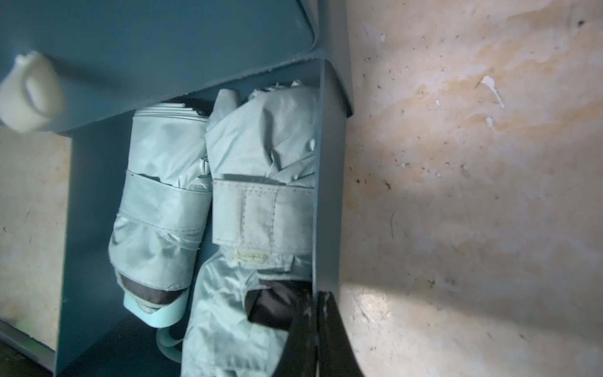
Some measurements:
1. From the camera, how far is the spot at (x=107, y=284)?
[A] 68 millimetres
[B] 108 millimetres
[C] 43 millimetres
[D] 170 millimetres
D
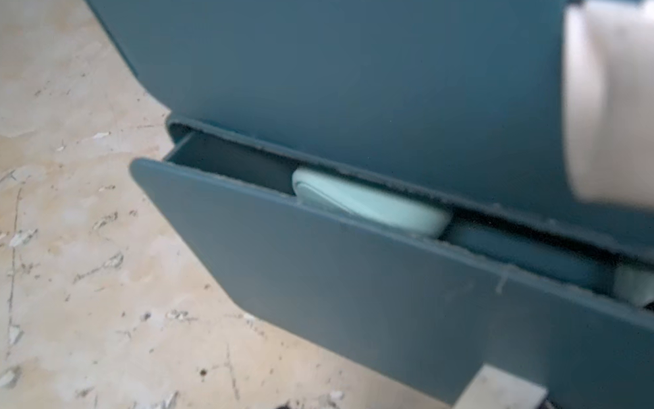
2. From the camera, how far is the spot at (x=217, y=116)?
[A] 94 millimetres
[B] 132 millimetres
A
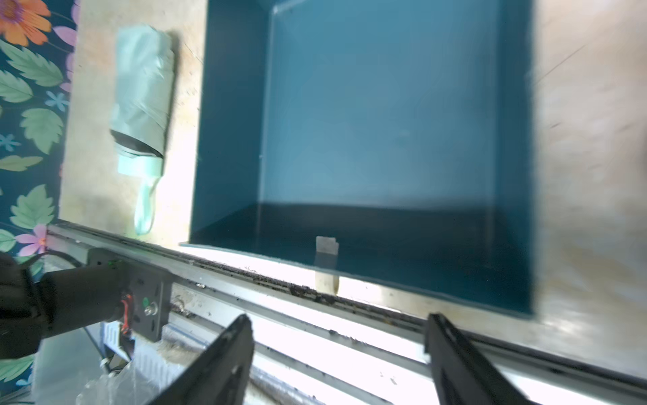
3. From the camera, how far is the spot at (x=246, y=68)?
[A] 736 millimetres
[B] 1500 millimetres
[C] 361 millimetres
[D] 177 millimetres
D
